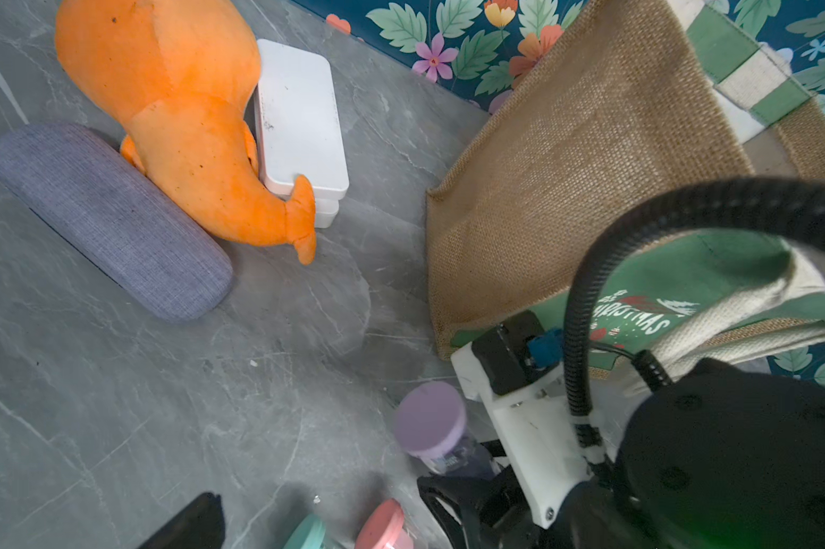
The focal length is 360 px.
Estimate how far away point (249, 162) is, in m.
0.271
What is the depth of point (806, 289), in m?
0.164
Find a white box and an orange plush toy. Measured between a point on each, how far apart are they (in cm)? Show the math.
White box: pixel (294, 101), depth ~ 29.8 cm
Orange plush toy: pixel (156, 50), depth ~ 22.6 cm
Gap across the image ~ 6.6 cm
Depth gap = 29.8 - 22.6 = 7.2 cm
Distance = sqrt(gap across the image**2 + depth gap**2) = sqrt(6.6**2 + 7.2**2) = 9.8 cm
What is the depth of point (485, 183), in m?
0.282
